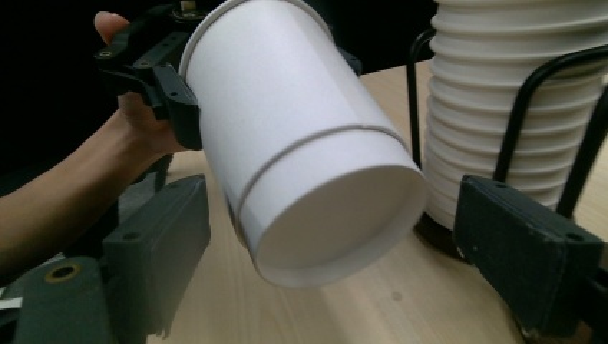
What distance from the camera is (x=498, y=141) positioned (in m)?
0.16

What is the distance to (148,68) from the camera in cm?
14.1

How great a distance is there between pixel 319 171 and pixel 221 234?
0.20m

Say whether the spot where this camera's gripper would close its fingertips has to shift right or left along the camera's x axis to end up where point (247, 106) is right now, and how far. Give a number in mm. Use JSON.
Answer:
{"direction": "left", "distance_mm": 27}

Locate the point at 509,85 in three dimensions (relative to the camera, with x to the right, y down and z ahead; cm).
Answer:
(9.7, -4.1, 14.6)

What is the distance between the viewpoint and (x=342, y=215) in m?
0.10

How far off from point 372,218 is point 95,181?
0.770 feet

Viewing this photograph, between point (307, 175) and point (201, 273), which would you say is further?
point (201, 273)

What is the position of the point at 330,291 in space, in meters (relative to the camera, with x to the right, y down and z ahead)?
(0.017, 0.077, 0.199)

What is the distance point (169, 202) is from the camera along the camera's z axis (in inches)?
3.10

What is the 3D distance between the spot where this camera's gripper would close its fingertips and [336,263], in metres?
0.03

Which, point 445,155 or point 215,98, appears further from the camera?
point 445,155

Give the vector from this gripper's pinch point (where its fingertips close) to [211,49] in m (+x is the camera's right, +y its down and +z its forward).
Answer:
(-0.044, -0.053, 0.005)

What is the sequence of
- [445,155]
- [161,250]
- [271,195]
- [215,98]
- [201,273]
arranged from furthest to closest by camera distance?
[201,273]
[445,155]
[215,98]
[271,195]
[161,250]

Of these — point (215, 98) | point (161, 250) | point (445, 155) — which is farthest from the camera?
point (445, 155)

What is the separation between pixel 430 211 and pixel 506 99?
94 mm

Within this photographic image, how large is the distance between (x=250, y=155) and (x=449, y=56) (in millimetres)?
128

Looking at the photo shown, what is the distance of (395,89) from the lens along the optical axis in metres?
0.47

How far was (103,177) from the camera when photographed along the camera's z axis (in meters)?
0.25

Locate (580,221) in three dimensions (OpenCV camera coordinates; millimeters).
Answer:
(195, 35, 218)

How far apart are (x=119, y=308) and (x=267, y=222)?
0.127 ft

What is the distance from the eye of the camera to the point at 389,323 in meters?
0.18

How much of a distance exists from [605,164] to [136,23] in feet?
1.22

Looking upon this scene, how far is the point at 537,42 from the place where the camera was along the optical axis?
5.32 inches

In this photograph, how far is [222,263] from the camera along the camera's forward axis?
0.758ft

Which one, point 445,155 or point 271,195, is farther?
point 445,155

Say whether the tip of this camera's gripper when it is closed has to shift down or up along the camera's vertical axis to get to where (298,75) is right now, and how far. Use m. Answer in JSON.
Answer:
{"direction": "up", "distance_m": 0.038}
